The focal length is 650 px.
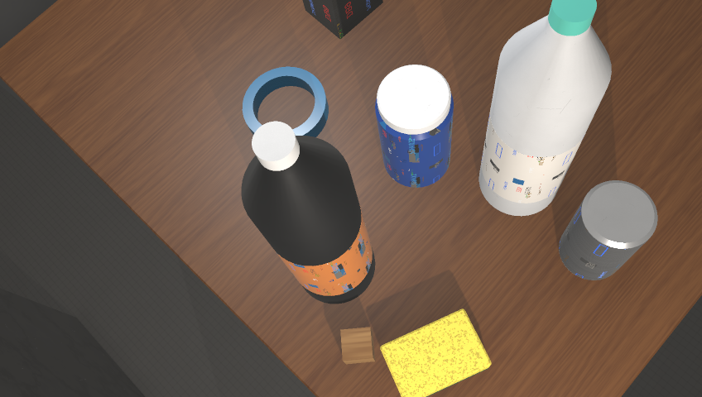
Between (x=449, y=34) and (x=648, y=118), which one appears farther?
(x=449, y=34)

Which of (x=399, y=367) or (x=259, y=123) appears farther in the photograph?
(x=259, y=123)

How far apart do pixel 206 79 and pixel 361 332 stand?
0.389 metres

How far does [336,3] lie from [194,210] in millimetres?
298

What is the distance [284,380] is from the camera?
55.15 inches

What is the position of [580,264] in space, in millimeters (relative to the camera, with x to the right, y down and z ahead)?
(231, 66, 652)

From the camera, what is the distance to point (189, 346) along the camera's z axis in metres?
1.453

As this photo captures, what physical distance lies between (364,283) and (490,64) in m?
0.316

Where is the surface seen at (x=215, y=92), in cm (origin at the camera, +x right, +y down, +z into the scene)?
(-17.2, -13.5, 82.6)

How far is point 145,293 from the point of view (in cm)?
151.0

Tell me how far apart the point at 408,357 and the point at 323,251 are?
18.3 centimetres

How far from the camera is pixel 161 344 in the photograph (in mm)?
1461

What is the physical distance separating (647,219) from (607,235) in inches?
1.54

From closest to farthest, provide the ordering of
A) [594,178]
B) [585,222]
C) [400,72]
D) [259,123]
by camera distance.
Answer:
[585,222] < [400,72] < [594,178] < [259,123]

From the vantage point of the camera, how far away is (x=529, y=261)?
2.301ft

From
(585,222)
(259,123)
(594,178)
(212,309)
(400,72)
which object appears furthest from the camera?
(212,309)

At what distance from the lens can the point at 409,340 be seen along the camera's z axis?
65.8 centimetres

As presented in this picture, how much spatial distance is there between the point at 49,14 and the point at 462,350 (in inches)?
28.22

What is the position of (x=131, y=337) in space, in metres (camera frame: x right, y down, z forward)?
(-0.499, 0.317, 1.475)

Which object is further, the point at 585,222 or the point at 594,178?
the point at 594,178

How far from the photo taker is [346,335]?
26.14 inches

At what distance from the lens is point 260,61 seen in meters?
0.835

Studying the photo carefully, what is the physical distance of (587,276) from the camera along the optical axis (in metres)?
0.674
